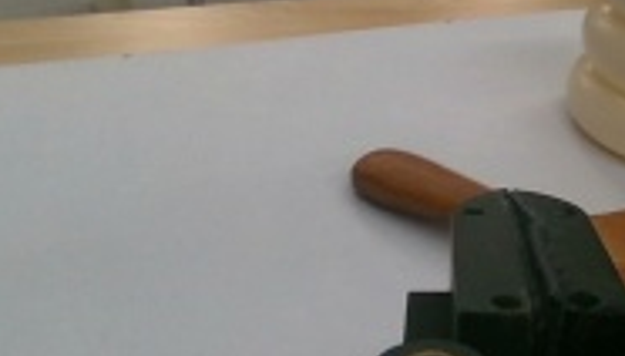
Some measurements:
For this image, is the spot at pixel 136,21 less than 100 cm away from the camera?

yep

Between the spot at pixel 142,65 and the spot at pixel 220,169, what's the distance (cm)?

Close to 10 cm.

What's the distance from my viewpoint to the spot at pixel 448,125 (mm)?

Looks like 375 mm.

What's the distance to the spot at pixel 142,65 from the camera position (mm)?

About 410 mm from the camera.

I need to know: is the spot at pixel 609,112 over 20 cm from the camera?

yep

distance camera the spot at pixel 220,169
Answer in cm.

Close to 34 cm.

